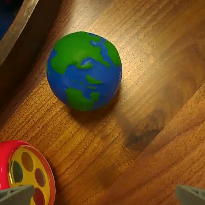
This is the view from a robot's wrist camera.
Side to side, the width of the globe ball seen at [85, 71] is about 6.0 centimeters.
